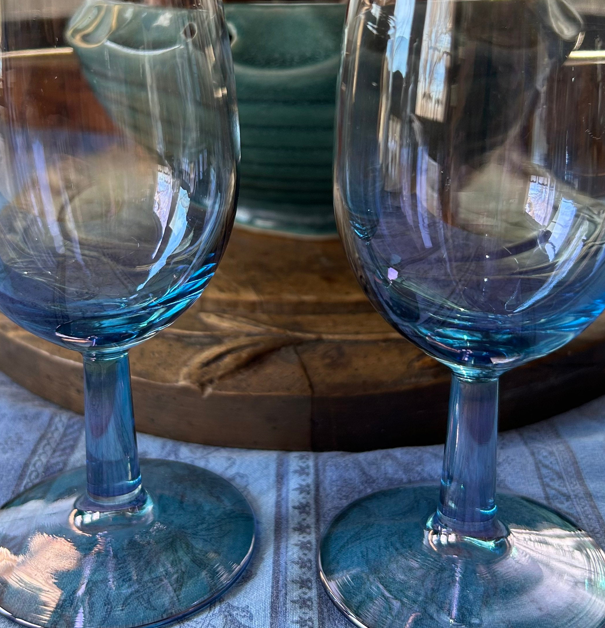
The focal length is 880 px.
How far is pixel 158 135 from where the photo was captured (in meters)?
0.26

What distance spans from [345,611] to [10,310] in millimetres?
143

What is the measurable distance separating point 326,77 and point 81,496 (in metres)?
0.24

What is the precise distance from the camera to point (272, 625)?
278 mm

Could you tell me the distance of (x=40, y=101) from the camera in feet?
0.82

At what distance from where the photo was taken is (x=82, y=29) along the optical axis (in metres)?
0.25

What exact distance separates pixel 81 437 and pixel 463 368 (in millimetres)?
187

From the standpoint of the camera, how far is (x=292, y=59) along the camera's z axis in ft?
1.46

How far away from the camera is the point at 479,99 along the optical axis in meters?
0.23

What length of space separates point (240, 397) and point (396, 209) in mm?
138

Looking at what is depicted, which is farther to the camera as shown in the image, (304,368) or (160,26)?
(304,368)

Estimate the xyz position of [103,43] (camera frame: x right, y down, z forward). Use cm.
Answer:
(-6, -8, 25)

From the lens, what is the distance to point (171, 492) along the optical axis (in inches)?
13.6

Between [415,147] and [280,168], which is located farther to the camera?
[280,168]

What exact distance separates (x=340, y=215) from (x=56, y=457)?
0.18 m

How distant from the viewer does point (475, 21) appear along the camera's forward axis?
9.0 inches

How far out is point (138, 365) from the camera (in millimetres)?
382

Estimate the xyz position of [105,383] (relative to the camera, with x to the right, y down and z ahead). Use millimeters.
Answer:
(-70, 25, 314)

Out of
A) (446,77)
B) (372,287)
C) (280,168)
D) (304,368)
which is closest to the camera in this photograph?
(446,77)

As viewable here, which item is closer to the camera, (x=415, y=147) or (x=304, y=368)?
(x=415, y=147)

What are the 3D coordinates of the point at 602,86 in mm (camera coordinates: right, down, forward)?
(80, -61, 233)

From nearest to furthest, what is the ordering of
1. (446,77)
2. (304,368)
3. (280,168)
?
(446,77) < (304,368) < (280,168)

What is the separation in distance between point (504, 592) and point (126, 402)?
0.14 m
